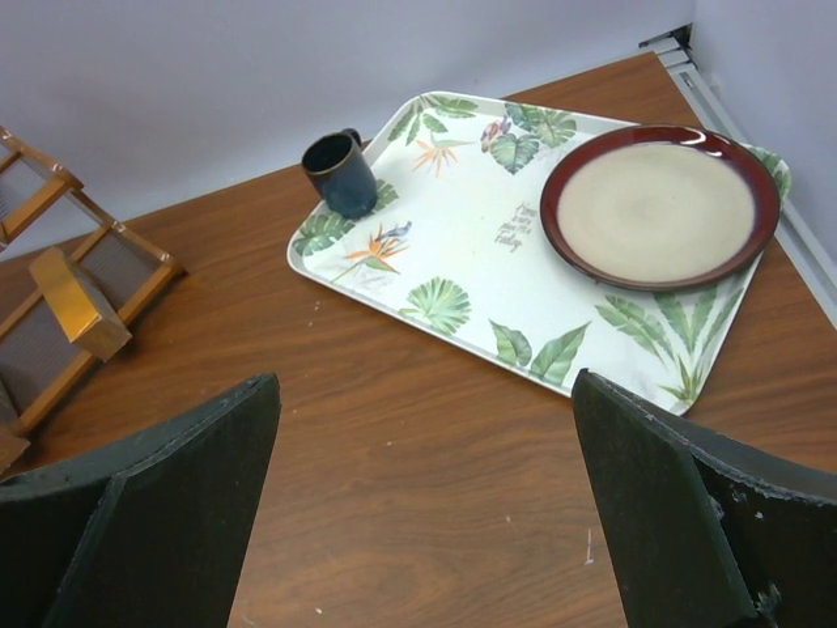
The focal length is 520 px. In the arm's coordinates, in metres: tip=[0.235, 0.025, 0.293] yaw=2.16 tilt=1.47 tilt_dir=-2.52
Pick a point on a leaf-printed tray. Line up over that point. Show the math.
Leaf-printed tray: pixel (451, 255)
Going straight down, the gripper lands at: (536, 551)
Gap right in the picture ≈ -0.053 m
Gap up in the picture ≈ 0.282 m
Picture right, in the arm's axes = (cos(yaw), sin(yaw)) = (cos(2.16), sin(2.16)) = (-0.556, 0.831)
Picture up, in the arm's axes = (-sin(yaw), cos(yaw)) = (-0.831, -0.556)
Move = gap right × picture right + gap up × picture up = -0.053 × (-0.556, 0.831) + 0.282 × (-0.831, -0.556) = (-0.205, -0.201) m
Target = tip + move = (0.235, 0.025) + (-0.205, -0.201) = (0.030, -0.176) m
Distance to move = √((-0.205)² + (-0.201)²) = 0.287 m
Lined up before moving (within 0.02 m)? 0.287 ≥ 0.02, so no
